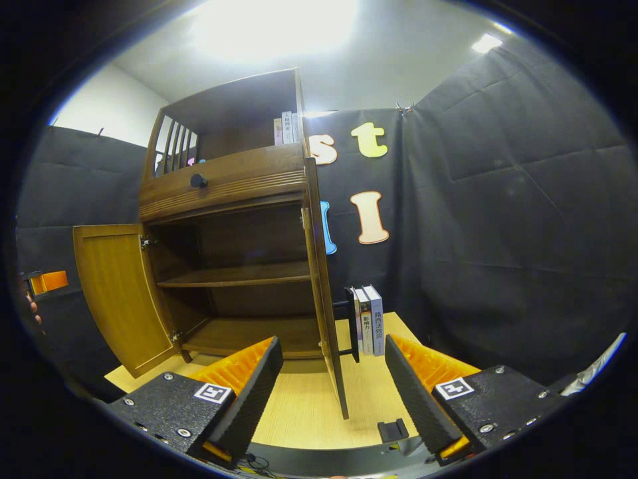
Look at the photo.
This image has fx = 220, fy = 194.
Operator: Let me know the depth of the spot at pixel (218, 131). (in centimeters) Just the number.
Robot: 74.6
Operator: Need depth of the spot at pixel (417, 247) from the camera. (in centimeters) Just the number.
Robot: 103.4
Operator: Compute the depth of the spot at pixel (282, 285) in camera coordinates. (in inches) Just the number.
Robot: 33.3
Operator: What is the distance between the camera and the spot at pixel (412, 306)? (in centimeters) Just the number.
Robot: 101.6
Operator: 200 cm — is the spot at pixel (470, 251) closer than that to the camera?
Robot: Yep
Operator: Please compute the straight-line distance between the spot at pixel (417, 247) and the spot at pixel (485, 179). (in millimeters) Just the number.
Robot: 552
